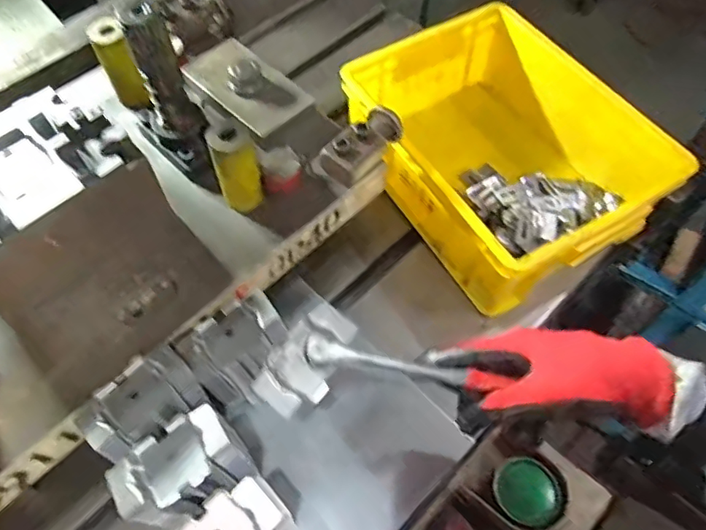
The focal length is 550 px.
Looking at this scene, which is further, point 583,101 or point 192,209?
point 583,101

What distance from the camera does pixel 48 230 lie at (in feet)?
1.674

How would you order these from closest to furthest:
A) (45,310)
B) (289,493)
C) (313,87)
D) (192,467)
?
(192,467)
(45,310)
(289,493)
(313,87)

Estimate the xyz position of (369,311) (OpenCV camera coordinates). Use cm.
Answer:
(1.8, 5.2, 64.6)

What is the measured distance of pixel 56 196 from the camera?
1.503ft

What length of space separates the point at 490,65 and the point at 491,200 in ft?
0.826

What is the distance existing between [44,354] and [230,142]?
0.827 ft

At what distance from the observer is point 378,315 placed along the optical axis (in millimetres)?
646

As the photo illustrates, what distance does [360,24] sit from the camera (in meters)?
0.945

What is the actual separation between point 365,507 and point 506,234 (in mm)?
334

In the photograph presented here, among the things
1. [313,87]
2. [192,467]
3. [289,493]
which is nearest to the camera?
[192,467]

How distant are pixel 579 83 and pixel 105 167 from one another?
565mm

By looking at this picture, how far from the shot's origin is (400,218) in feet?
2.365

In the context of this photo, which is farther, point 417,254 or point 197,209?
point 417,254

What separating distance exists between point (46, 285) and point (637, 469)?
20.14 inches

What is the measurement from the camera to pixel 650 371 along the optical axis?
0.382m

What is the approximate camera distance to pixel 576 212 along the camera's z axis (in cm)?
67.4

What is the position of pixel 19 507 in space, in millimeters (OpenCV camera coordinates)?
(-329, 236, 551)

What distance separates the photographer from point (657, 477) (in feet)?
1.308

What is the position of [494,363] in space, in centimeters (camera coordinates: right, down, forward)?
(10.5, 7.2, 42.4)

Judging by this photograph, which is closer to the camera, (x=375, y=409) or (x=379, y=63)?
(x=375, y=409)

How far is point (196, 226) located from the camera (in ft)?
1.791

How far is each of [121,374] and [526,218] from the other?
0.469 meters
